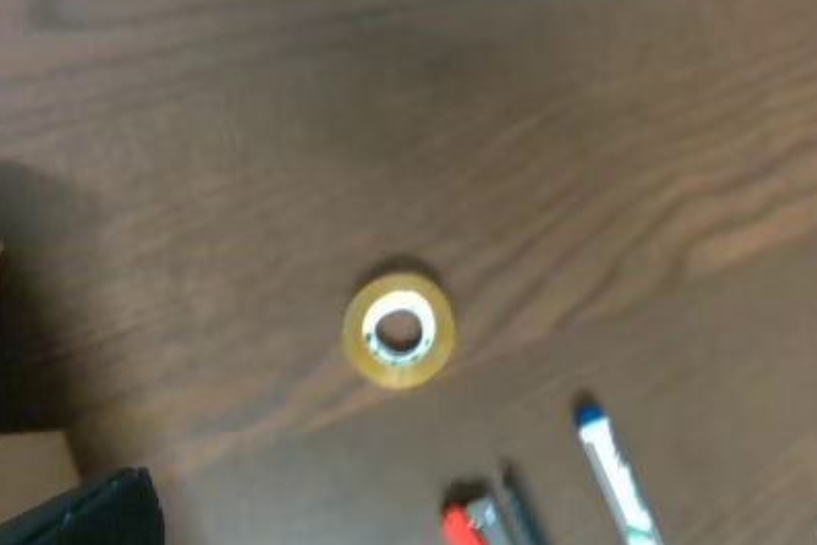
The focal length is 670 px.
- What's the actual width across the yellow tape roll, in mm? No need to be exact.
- roughly 56 mm
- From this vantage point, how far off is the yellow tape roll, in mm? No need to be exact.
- roughly 326 mm
